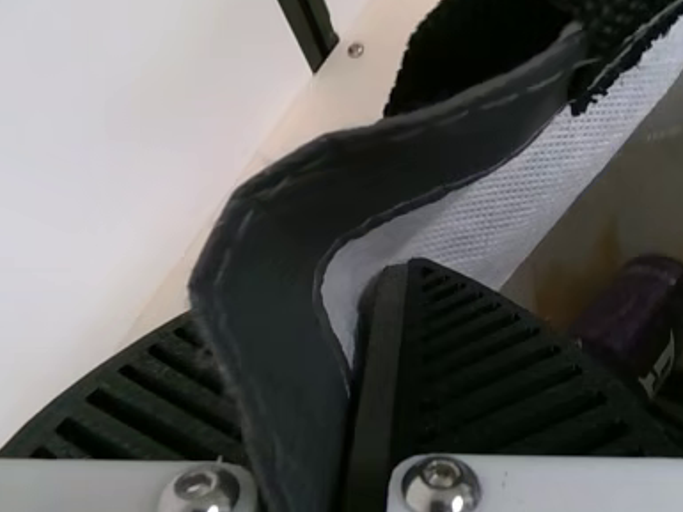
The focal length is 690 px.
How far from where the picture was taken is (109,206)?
0.450 m

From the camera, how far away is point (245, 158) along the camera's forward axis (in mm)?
548

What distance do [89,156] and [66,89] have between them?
0.047 metres

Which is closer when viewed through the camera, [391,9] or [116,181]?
[116,181]

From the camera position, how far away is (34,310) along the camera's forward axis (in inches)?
17.29

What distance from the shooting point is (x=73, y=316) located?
0.470 meters

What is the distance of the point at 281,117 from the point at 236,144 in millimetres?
50

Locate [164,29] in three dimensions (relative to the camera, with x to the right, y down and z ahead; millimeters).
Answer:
(-106, -137, 420)

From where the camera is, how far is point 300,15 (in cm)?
51.9

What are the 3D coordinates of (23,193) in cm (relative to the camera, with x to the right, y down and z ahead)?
(-17.2, -3.5, 39.4)

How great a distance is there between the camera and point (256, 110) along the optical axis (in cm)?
53.0

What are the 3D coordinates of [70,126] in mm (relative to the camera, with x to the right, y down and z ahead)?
(-151, -73, 398)

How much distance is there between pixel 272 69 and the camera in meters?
0.524

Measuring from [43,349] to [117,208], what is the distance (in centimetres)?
10.1

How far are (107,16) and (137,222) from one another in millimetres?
143

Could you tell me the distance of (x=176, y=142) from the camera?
47.5cm

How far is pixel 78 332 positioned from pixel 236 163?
16.4cm

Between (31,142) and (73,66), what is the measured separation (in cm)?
4.7

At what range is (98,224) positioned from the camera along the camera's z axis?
45.0 centimetres
